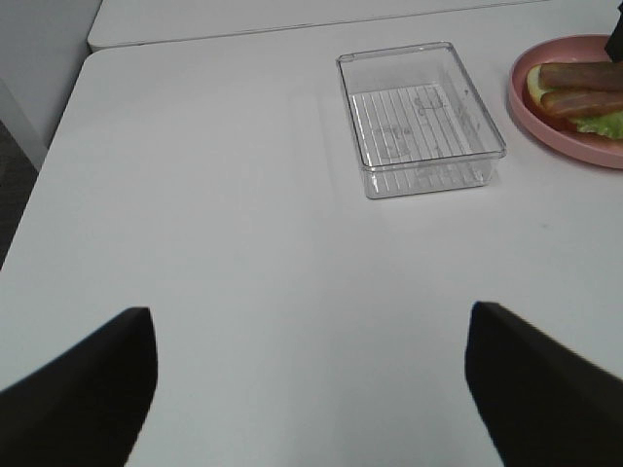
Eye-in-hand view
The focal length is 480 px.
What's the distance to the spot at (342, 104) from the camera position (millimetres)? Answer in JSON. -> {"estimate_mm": 578}
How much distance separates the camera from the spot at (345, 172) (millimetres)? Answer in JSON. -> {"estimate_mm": 504}
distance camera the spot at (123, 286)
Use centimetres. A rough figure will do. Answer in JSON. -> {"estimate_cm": 43}
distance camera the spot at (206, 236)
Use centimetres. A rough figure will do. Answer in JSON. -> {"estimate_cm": 46}
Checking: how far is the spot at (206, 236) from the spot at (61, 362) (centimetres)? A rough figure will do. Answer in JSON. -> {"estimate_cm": 37}
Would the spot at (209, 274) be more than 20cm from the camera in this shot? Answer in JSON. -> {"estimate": true}
